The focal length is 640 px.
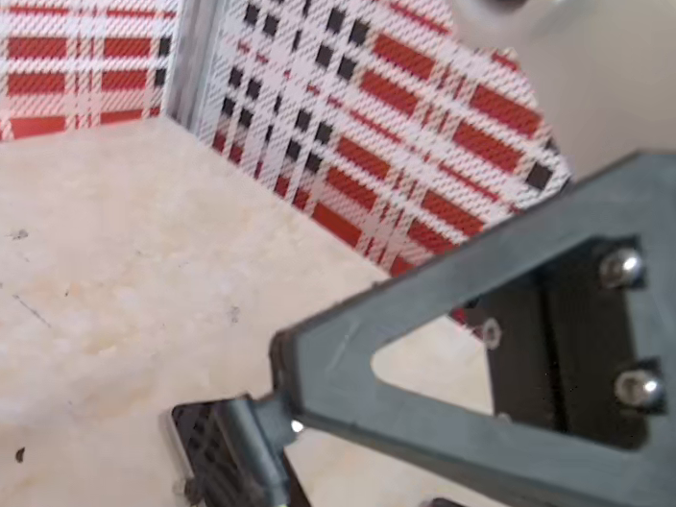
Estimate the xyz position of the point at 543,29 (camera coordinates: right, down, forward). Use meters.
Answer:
(0.045, -0.047, 0.175)

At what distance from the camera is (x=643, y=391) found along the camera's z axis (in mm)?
129

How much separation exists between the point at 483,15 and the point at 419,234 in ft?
1.850

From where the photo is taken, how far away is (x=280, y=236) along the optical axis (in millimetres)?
671

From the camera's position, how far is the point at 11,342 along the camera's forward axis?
1.363ft

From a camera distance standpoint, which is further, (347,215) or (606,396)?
(347,215)

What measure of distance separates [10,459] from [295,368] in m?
0.305

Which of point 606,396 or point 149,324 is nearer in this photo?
point 606,396

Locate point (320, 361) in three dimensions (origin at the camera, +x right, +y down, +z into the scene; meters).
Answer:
(-0.004, 0.018, 0.117)

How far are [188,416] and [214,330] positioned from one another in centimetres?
10.5

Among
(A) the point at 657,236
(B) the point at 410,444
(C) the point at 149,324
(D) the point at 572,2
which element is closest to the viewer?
(B) the point at 410,444

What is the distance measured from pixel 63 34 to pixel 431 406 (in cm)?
69.1

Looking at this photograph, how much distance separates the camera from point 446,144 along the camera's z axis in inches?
27.85

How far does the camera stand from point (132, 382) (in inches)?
16.92

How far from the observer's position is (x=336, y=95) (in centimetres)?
76.0

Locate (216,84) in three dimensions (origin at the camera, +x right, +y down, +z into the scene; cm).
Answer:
(-16.0, -19.5, 84.9)

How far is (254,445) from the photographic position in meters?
0.114

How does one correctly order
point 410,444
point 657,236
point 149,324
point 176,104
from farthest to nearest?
1. point 176,104
2. point 149,324
3. point 657,236
4. point 410,444

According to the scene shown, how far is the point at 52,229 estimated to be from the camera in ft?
1.764

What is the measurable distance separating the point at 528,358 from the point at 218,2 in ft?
2.421

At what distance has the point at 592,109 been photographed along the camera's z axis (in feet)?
0.575

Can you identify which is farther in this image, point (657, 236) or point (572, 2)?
point (572, 2)

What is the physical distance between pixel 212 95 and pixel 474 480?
786mm
